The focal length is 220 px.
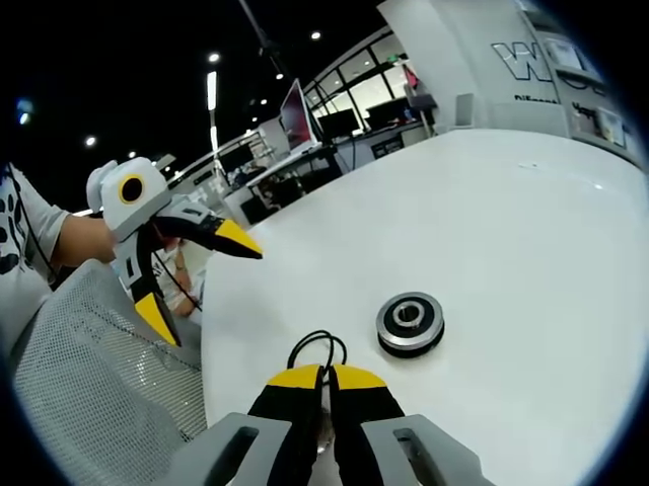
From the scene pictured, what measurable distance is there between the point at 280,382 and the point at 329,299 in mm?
111

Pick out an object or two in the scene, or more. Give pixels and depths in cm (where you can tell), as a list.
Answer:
- wheel [411,322]: 11.1 cm
- loose black rubber ring [316,349]

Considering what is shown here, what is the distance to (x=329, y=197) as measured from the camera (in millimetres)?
442

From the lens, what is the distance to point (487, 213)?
7.45 inches

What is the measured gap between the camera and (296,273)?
24.4 cm

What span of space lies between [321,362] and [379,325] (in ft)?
0.161

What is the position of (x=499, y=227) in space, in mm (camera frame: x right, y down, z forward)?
(175, -31, 164)

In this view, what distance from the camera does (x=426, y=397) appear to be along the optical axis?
0.291 feet

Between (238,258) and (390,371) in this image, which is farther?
(238,258)

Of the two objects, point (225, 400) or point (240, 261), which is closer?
point (225, 400)

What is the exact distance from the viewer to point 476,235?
17.1 centimetres

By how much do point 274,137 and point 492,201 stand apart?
173.40 inches

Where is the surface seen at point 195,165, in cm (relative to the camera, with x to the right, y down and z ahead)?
(-273.3, -193.4, 355.8)

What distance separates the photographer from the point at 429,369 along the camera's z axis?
102 mm

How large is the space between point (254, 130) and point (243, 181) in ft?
5.582

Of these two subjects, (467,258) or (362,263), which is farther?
(362,263)

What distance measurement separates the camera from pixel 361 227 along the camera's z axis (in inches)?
10.82

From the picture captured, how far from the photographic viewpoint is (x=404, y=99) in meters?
1.954
